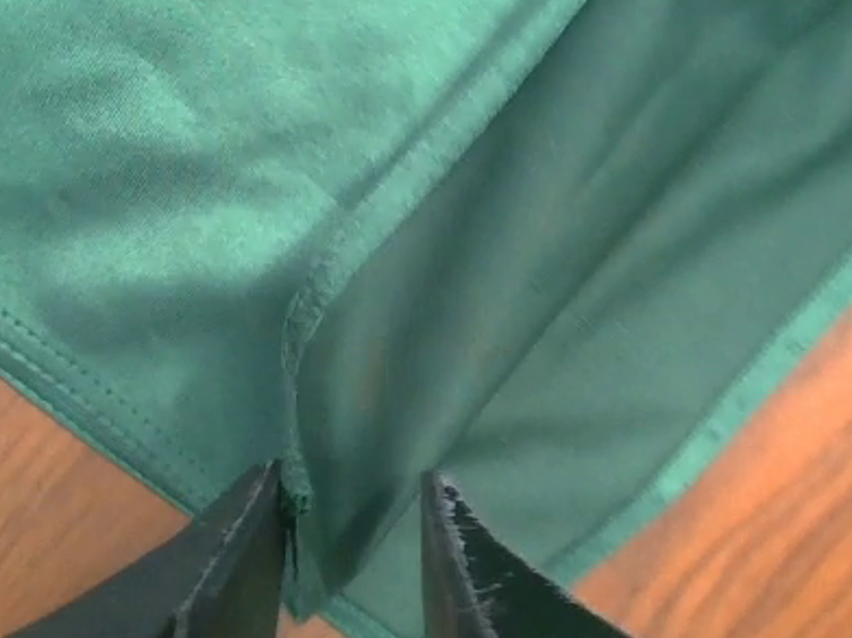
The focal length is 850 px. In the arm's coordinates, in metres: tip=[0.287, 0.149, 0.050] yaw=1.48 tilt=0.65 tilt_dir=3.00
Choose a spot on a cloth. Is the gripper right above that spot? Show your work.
Cloth: at (373, 155)
Where the gripper would land: (353, 430)
Gap right in the picture ~ 0.005 m
Gap up in the picture ~ 0.058 m
Picture right, in the arm's axes = (cos(yaw), sin(yaw)) = (cos(1.48), sin(1.48)) = (0.091, 0.996)
Picture up, in the arm's axes = (-sin(yaw), cos(yaw)) = (-0.996, 0.091)
Move = gap right * picture right + gap up * picture up = 0.005 * (0.091, 0.996) + 0.058 * (-0.996, 0.091) = (-0.057, 0.010) m
Goal = tip + move = (0.287, 0.149) + (-0.057, 0.010) = (0.230, 0.159) m
Distance to move = sqrt((-0.057)**2 + 0.010**2) = 0.058 m
Lined up (within 0.02 m)? 0.058 >= 0.02, so no
